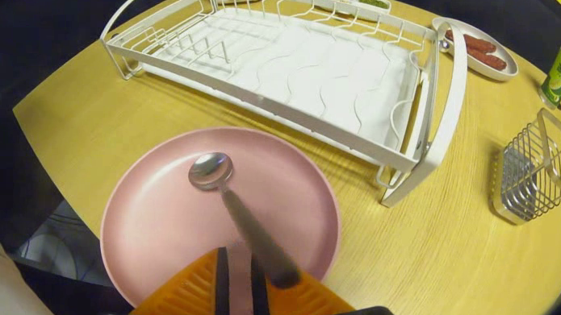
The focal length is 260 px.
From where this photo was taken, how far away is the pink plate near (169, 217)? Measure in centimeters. ~20.8 cm.
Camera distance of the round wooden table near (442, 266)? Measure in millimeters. ~180 mm.
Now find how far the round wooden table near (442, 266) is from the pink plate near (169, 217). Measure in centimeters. ~24.6 cm.
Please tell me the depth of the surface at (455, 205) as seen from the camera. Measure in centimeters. ~21.4 cm.
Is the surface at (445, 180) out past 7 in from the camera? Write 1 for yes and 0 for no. 1
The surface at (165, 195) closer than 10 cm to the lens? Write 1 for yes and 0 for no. 0
